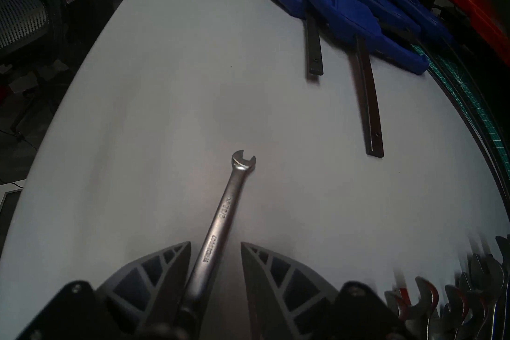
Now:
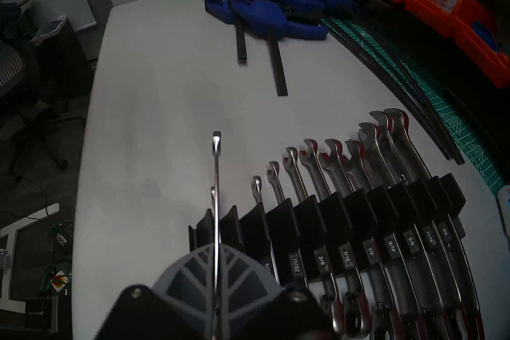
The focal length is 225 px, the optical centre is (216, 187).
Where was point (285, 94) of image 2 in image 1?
[379, 154]
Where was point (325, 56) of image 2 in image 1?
[426, 101]
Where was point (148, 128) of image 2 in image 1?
[135, 161]
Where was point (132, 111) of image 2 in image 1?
[119, 121]
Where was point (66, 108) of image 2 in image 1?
hidden
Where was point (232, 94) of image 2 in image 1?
[292, 131]
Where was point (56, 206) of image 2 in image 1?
hidden
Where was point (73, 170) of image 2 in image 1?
hidden
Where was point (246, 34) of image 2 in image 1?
[321, 37]
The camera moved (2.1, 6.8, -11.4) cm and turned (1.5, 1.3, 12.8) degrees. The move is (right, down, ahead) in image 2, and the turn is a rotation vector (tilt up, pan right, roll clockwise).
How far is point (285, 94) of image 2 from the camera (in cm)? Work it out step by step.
Same point in image 1: (379, 154)
Lens distortion: too large to triangulate
Depth ≈ 26.7 cm
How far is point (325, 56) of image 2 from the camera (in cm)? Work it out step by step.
Same point in image 1: (426, 101)
Lens distortion: too large to triangulate
Depth ≈ 31.1 cm
